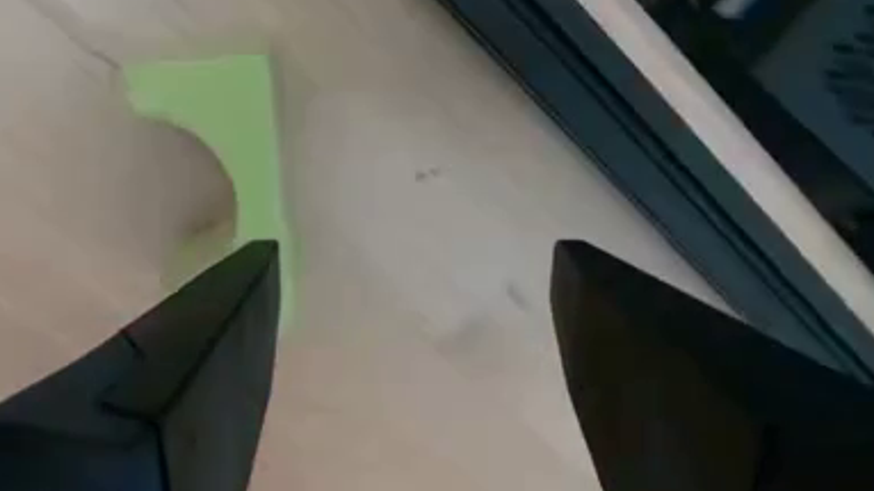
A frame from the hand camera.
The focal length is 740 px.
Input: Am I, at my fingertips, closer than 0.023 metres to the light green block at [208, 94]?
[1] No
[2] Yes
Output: 1
